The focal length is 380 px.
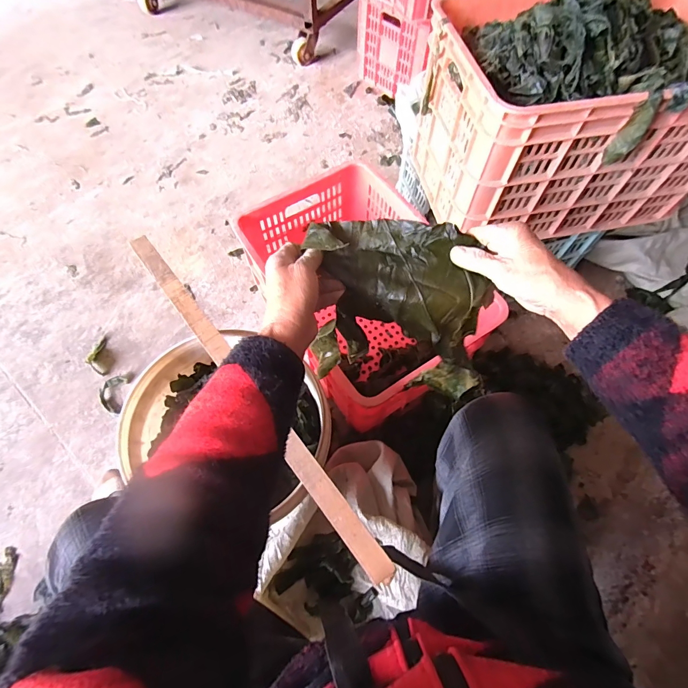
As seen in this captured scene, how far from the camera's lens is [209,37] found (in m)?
1.579

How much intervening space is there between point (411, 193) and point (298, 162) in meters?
0.434

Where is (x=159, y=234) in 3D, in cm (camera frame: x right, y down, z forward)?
(-55.9, -33.2, 113.8)

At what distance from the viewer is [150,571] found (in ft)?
0.689

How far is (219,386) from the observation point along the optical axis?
29.6 centimetres

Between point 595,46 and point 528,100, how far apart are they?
105mm

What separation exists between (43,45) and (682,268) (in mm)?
2383

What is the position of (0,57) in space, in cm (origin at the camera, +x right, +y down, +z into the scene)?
(-137.5, -114.6, 150.1)

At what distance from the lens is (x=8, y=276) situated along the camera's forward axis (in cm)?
106.7

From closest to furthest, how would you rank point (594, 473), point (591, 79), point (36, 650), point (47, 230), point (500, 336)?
point (36, 650)
point (591, 79)
point (594, 473)
point (500, 336)
point (47, 230)

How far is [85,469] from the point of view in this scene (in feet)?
2.737

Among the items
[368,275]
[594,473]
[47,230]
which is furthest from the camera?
[47,230]

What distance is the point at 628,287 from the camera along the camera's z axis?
104.4 cm

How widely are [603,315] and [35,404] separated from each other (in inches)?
45.28

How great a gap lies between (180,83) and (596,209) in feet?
5.016

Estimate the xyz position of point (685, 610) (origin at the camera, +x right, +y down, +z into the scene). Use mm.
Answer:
(495, 387, 544)

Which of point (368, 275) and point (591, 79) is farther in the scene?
point (591, 79)

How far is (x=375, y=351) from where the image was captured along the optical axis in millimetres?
949

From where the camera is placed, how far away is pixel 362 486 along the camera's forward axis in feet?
2.308

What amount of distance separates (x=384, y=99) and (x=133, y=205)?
969 mm

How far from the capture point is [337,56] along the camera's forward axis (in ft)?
5.007

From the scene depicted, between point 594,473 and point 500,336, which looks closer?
point 594,473

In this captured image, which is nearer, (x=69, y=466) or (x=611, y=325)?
(x=611, y=325)
